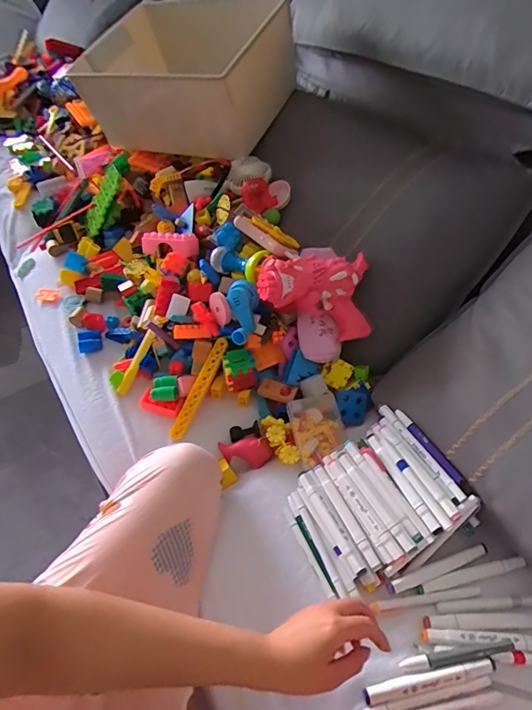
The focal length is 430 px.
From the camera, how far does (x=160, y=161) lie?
969mm

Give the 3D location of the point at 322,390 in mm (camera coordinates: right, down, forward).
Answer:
(91, 57, 698)

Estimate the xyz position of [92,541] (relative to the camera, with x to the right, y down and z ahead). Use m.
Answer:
(-0.203, 0.218, 0.513)

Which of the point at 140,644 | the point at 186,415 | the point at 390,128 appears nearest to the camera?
the point at 140,644

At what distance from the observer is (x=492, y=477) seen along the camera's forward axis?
53.3 centimetres

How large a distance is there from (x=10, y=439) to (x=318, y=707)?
3.394 feet

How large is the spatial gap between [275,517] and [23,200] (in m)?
1.043

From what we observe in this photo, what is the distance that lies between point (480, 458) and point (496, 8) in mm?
617

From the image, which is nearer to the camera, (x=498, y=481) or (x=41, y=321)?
(x=498, y=481)

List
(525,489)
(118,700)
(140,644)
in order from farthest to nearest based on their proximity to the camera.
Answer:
1. (525,489)
2. (118,700)
3. (140,644)

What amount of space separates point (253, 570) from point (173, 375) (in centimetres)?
32.5

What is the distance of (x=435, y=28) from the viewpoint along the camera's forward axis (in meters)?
0.664

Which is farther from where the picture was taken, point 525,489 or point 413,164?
point 413,164

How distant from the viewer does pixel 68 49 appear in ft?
4.614

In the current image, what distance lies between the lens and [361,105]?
863mm

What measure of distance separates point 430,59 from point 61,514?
1.175 metres

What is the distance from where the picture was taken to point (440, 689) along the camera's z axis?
18.65 inches

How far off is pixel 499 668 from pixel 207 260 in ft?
2.289

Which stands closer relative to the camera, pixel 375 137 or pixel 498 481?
pixel 498 481

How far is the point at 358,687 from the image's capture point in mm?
482

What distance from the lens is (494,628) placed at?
0.511 m

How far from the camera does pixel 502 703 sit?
47.0 cm

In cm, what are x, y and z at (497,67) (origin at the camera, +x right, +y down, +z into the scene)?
(33.4, -41.5, 61.1)
